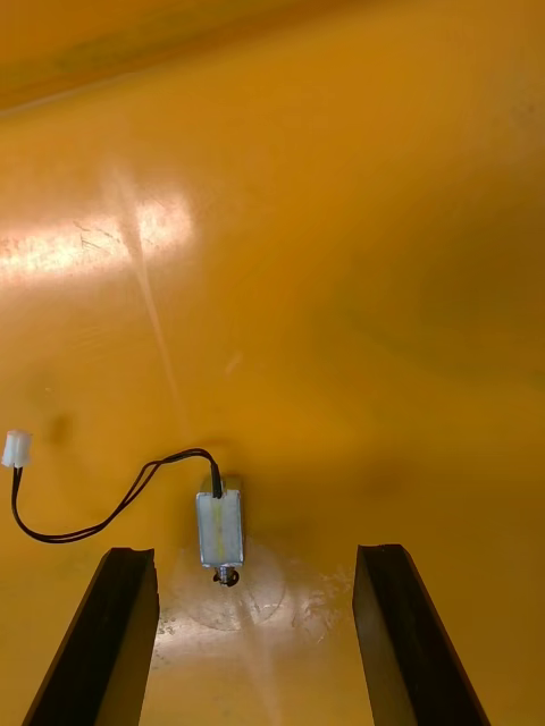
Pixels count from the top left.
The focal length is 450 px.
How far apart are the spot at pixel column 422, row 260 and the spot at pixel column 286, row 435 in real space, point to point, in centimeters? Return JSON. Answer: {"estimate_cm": 5.6}
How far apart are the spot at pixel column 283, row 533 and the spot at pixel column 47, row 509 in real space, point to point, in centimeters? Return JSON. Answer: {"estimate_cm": 6.6}
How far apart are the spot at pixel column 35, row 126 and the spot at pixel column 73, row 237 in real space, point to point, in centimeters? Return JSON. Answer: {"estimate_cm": 2.7}
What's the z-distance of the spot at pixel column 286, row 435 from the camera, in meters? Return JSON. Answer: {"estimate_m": 0.119}
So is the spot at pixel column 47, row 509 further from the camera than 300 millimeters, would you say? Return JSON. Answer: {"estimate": false}
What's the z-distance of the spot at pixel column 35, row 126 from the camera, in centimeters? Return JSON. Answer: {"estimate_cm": 10.6}
